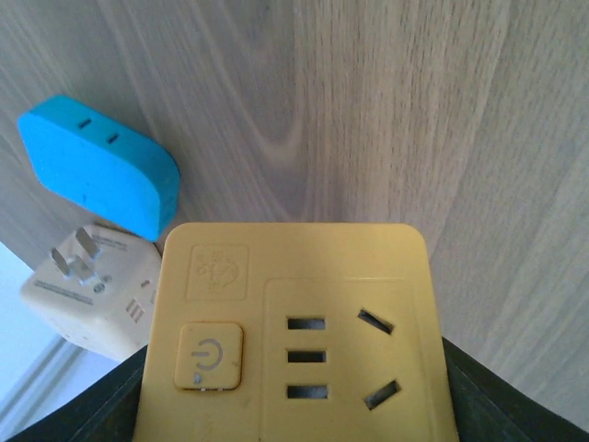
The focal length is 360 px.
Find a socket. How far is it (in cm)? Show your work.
Pixel: (319, 310)
Edge pixels: (152, 332), (439, 332)
Apparent span = 439 - 152 = 287 px
True span ≈ 5.7 cm
Distance = focal length * true span / apparent span = 360 * 5.7 / 287 = 7.1 cm
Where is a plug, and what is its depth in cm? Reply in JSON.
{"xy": [90, 290], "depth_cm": 18.6}
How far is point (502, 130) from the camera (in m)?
0.097
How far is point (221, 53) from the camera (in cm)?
10.9
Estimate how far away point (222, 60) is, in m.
0.111
